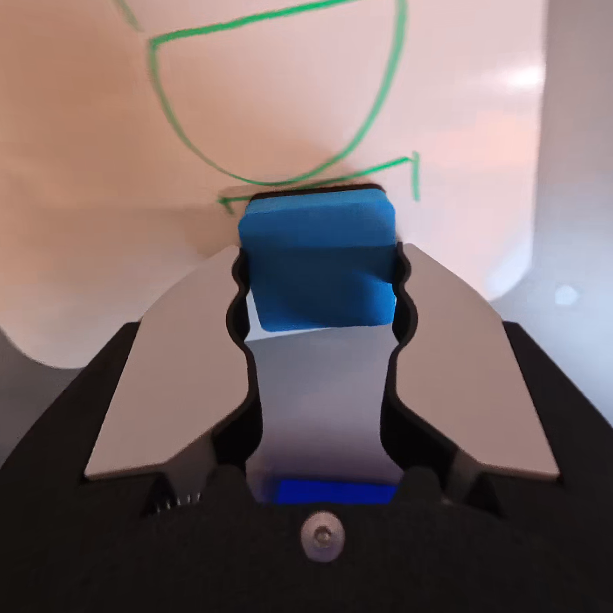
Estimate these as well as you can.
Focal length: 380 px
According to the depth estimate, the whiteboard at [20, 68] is 4.5 inches from the camera.
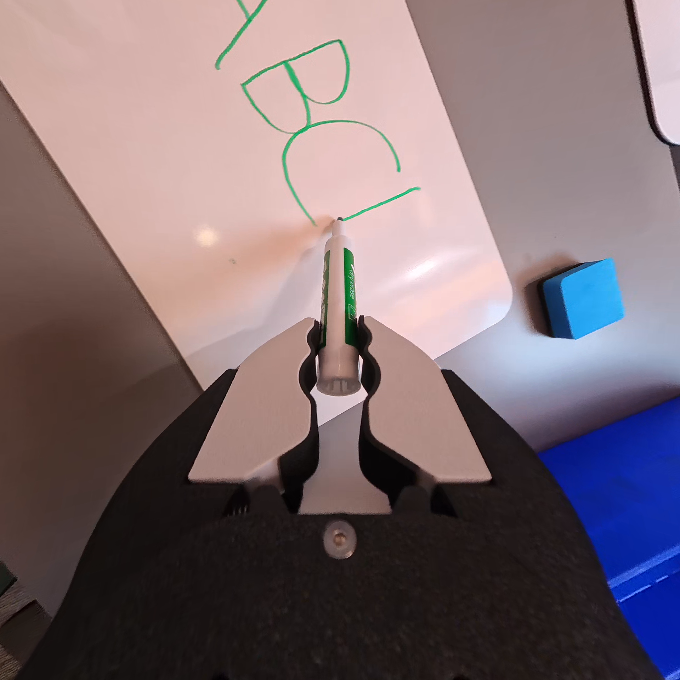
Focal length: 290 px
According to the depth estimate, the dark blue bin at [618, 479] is 7.5 inches from the camera.
